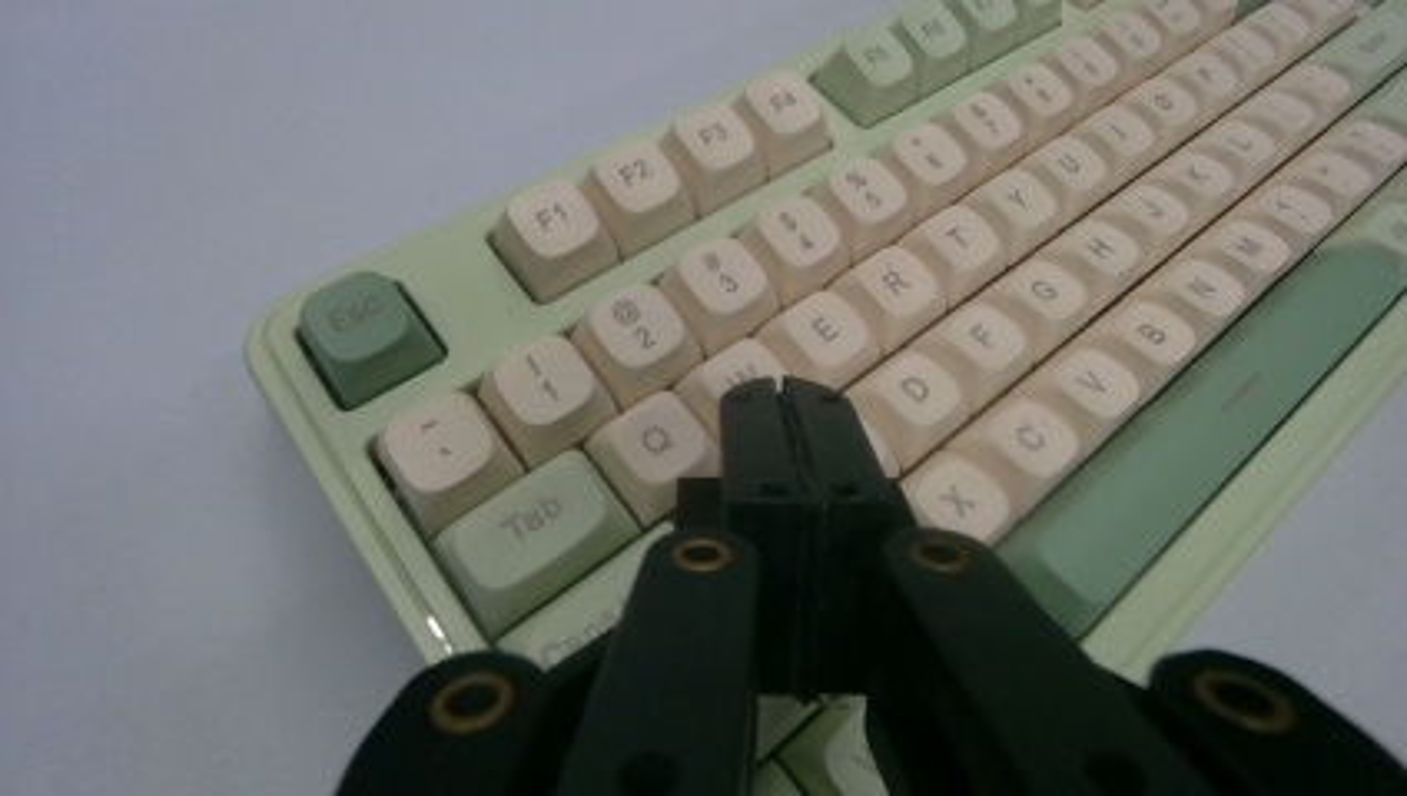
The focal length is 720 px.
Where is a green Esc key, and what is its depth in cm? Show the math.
Location: (370, 339)
Edges: (313, 363), (414, 305)
Size in pixels = √((414 - 313)² + (363 - 305)²) = 116 px
True size ≈ 1.9 cm
Depth = focal length · true size / size in pixels = 720 · 1.9 / 116 = 11.8 cm
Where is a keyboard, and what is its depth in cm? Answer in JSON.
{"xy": [1027, 220], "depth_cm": 14.9}
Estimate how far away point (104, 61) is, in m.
0.202
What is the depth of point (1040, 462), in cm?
12.2
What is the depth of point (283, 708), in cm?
12.3
